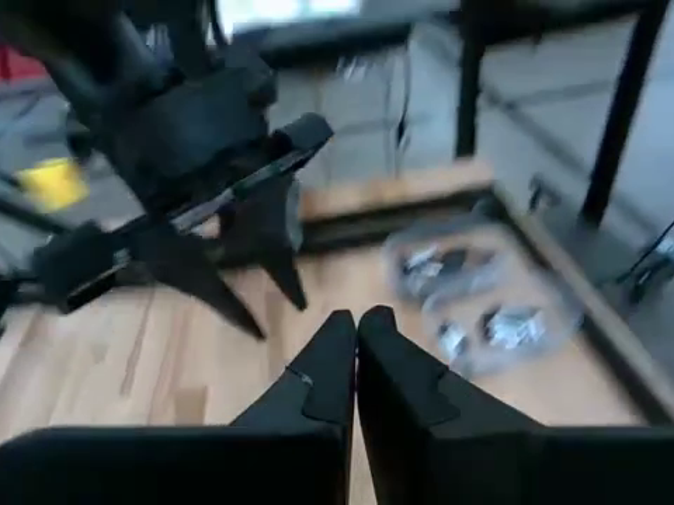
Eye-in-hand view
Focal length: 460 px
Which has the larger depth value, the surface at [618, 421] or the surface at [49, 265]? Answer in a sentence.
Between the surface at [618, 421] and the surface at [49, 265], the one lying at greater depth is the surface at [618, 421].
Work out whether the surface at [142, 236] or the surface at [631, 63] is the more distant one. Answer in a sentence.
Comparing how far the surface at [142, 236] and the surface at [631, 63] are from the camera, the farther is the surface at [631, 63].
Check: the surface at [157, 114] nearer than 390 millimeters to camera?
yes
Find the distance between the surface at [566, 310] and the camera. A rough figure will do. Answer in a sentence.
The distance between the lens and the surface at [566, 310] is 523 millimeters.
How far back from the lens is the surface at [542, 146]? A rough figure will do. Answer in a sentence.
The distance from the camera to the surface at [542, 146] is 2389 millimeters.
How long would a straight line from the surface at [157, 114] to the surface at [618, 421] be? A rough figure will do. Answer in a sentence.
A straight line from the surface at [157, 114] to the surface at [618, 421] would be 459 millimeters long.
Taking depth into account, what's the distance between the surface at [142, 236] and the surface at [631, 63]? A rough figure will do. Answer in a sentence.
The surface at [631, 63] lies at a distance from the surface at [142, 236] of about 1502 millimeters.
